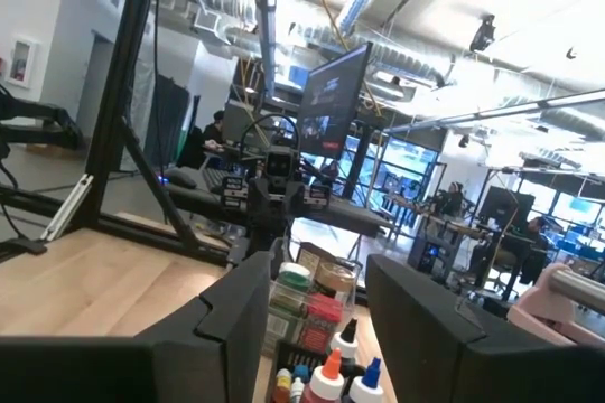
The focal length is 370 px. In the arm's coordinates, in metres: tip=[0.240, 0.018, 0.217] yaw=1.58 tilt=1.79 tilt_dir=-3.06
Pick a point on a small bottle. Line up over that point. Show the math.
Small bottle: pixel (284, 381)
Where the gripper would land: below the image
Error right in the image ≈ 0.044 m
Error up in the image ≈ 0.252 m
Image right, in the arm's axes = (cos(yaw), sin(yaw)) = (cos(1.58), sin(1.58)) = (-0.009, 1.000)
Image up, in the arm's axes = (-sin(yaw), cos(yaw)) = (-1.000, -0.009)
Move = error right * image right + error up * image up = 0.044 * (-0.009, 1.000) + 0.252 * (-1.000, -0.009) = (-0.252, 0.042) m
Target = tip + move = (0.240, 0.018) + (-0.252, 0.042) = (-0.012, 0.060) m
Distance to move = sqrt((-0.252)^2 + 0.042^2) = 0.255 m
Lined up to begin with (within 0.02 m)? 0.255 >= 0.02, so no
